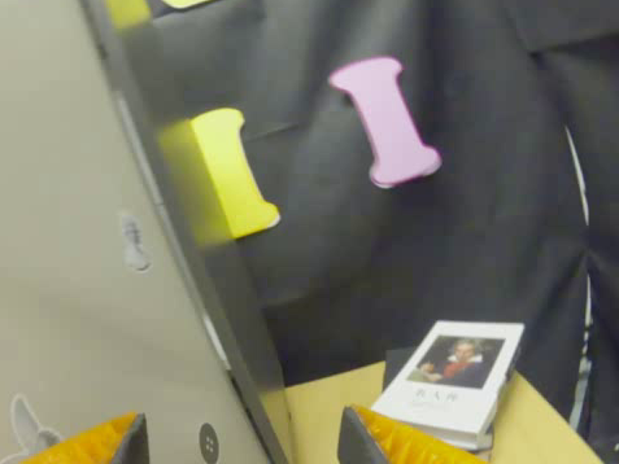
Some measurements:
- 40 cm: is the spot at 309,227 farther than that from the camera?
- Yes.
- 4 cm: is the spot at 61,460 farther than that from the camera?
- Yes.
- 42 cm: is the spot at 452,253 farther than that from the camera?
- Yes.
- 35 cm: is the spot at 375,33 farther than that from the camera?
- Yes.
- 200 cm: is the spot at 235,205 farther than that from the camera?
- No.
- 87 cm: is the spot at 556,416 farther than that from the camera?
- No.
